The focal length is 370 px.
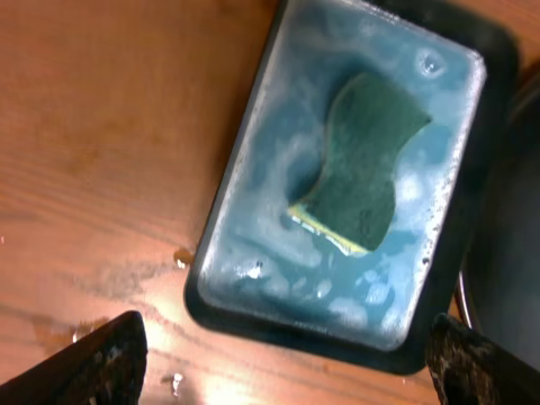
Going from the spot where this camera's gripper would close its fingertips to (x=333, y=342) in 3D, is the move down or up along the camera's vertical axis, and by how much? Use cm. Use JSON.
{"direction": "down", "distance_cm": 7.1}

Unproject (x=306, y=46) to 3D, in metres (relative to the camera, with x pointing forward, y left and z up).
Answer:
(0.273, -0.028, 0.117)

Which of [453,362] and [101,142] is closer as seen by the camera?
[453,362]

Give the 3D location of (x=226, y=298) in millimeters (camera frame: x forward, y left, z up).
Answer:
(268, 31, -70)

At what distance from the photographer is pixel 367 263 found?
0.282 m

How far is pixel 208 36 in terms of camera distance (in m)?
0.268

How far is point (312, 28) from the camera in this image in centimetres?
27.4

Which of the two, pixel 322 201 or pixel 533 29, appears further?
pixel 533 29

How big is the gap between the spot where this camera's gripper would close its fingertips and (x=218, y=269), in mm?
178

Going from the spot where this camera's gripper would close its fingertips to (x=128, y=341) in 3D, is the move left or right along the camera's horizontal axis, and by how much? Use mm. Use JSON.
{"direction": "left", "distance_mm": 37}

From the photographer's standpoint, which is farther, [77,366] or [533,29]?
[533,29]

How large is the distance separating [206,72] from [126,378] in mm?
227

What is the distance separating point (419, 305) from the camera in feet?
0.931

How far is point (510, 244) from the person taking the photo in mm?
306

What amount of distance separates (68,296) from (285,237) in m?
0.157

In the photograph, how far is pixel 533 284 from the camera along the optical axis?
12.21 inches

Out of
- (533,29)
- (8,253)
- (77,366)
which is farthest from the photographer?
(533,29)

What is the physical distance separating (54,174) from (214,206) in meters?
0.110

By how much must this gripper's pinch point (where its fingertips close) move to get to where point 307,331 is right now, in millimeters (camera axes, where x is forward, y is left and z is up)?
(178, -25, -63)

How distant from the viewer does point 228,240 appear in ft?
0.881

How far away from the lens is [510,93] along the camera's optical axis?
0.267 meters

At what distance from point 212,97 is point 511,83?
0.227 meters

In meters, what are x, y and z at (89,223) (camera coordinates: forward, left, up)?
(0.259, 0.125, -0.014)

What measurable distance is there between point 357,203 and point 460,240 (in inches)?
3.54

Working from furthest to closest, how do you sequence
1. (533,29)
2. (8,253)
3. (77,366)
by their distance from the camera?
(533,29) → (8,253) → (77,366)

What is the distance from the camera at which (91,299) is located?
26.1cm

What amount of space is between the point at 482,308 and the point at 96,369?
1.050 ft
